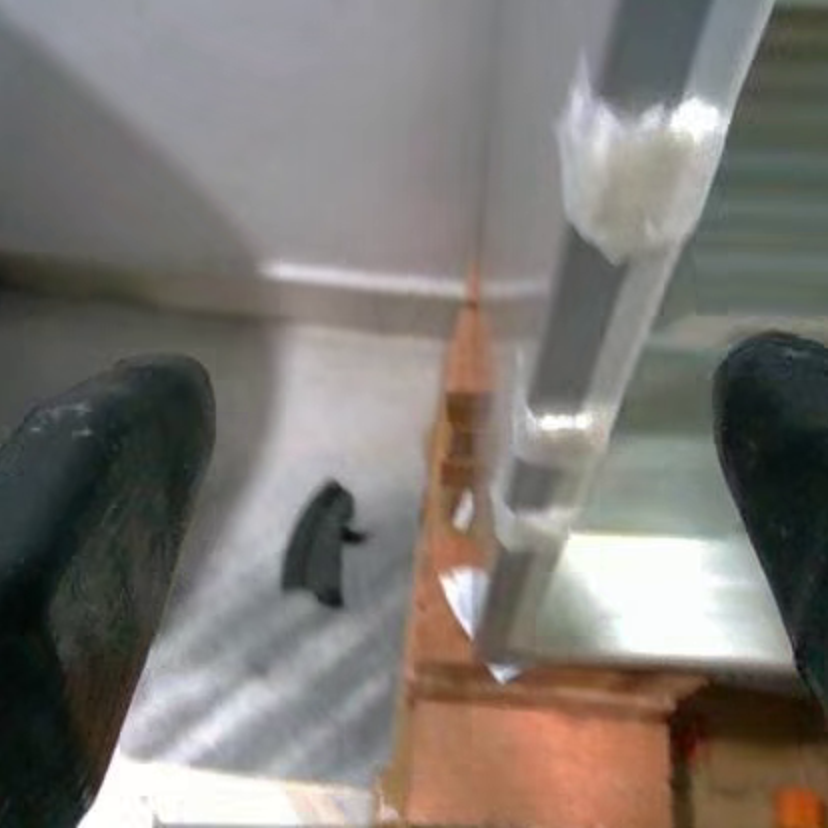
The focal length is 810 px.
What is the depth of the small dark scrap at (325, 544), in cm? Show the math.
Actual size: about 11.0 cm
Edge pixels: (310, 591), (344, 489)
Apparent size = sqrt((344 - 310)^2 + (591 - 489)^2) = 108 px
Distance = focal length * actual size / apparent size = 810 * 11.0 / 108 = 82.5 cm
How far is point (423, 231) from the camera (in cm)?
85.2
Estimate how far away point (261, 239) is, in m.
0.889
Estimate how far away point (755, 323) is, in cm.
36.2
